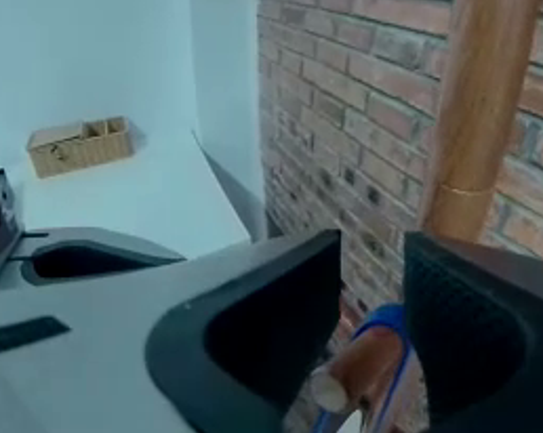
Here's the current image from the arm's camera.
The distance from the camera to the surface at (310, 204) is 85.5 cm.
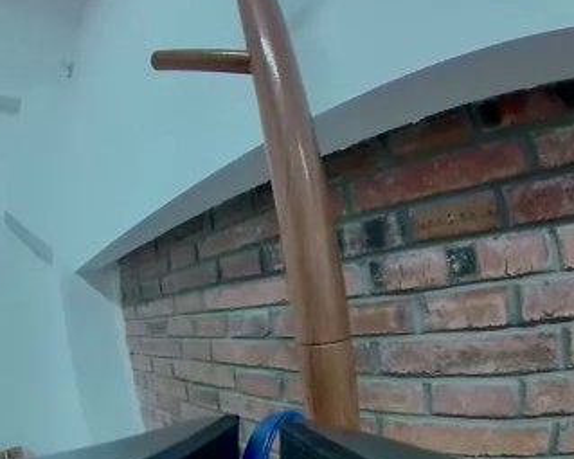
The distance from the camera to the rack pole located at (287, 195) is 15.0 cm.
